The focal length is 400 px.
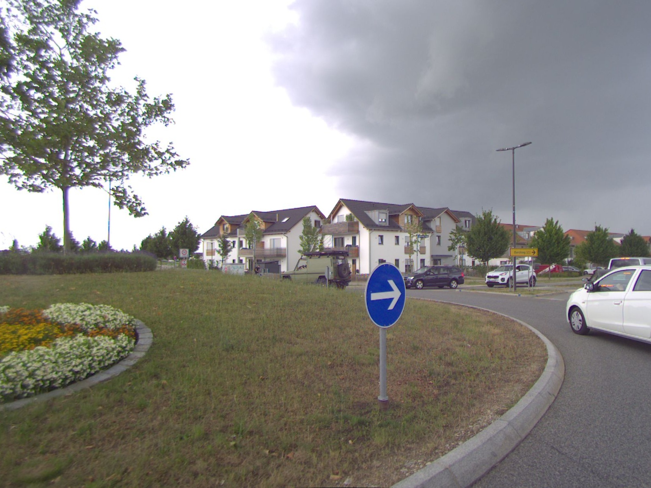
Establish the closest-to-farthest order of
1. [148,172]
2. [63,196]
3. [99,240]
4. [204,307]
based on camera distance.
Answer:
[204,307]
[63,196]
[148,172]
[99,240]

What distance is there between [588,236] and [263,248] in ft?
148

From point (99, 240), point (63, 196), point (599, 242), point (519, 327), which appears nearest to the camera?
point (519, 327)

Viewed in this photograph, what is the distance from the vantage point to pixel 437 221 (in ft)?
184

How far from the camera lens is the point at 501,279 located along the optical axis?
1092 inches

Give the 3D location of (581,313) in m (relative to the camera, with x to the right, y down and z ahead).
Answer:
(5.33, 1.39, 8.05)

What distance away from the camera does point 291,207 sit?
62689 mm

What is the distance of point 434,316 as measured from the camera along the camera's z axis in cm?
860

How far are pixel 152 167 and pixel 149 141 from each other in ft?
2.70

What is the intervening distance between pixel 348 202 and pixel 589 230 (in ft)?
107

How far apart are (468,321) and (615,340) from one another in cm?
279

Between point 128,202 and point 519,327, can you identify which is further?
point 128,202

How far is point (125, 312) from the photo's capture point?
588 cm

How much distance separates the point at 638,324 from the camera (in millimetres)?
6362

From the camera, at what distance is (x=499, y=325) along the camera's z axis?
27.5ft

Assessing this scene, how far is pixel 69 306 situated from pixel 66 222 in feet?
23.4

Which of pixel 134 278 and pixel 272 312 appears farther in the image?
pixel 134 278

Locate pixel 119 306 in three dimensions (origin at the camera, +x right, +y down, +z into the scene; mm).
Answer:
(-3097, 903, 6197)

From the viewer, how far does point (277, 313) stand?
677 centimetres

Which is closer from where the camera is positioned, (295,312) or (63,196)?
(295,312)

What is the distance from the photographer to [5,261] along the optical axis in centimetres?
942

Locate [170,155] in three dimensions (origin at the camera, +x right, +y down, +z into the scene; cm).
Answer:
(-487, -268, 1294)

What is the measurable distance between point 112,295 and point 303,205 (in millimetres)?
54898
